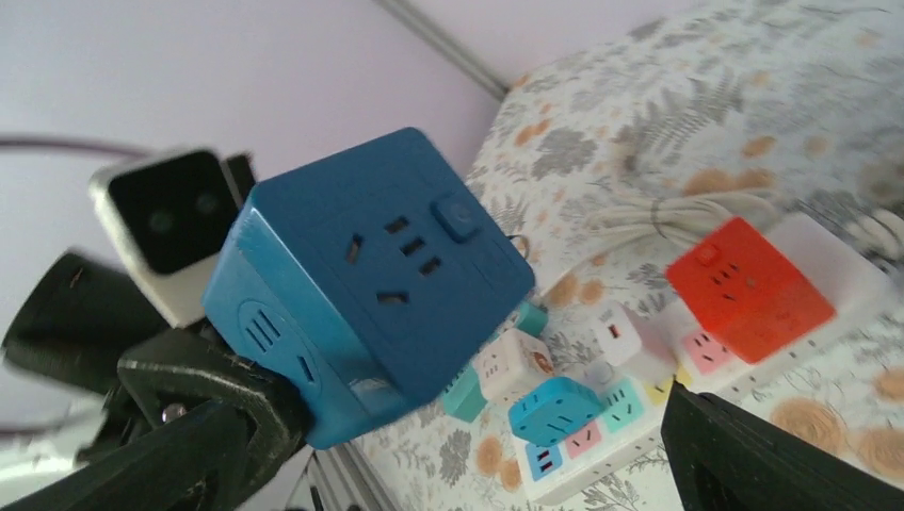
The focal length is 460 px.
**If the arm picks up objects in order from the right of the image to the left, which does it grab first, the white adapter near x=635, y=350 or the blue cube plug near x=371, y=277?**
the white adapter

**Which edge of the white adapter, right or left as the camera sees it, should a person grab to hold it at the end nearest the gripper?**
left

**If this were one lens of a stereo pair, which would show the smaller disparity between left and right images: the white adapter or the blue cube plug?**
the white adapter

